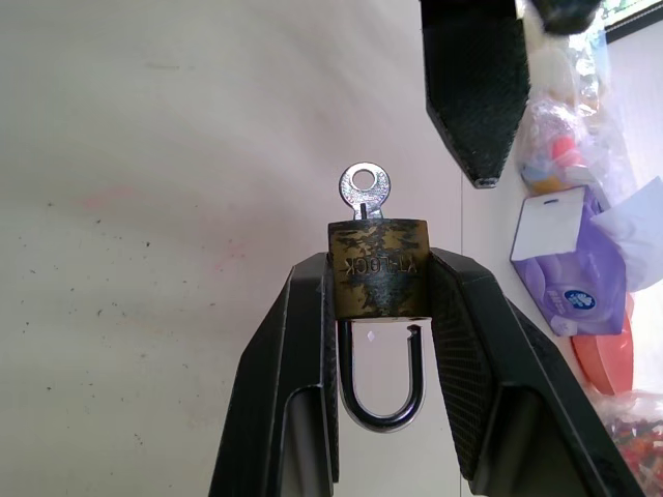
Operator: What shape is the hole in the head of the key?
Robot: Round, like a small circle
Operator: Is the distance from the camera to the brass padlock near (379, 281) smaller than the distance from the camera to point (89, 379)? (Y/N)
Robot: Y
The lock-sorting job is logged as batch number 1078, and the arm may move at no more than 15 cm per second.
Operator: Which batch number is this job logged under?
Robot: This job is logged under batch number 1078.
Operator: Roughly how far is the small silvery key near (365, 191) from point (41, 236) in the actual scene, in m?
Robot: Approximately 0.10m
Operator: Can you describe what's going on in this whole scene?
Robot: Black gripper jaws are holding a worn brass padlock with a silvery key in it and its shackle hanging open, over a pale, speckled surface. Off to the right are a purple pack with white tissue sticking out, something red, and some clear plastic bags. Another dark, pointed part juts in from the top.
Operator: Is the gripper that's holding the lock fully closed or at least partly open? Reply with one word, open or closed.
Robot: Open
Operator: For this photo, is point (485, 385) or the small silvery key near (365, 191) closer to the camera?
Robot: Point (485, 385)
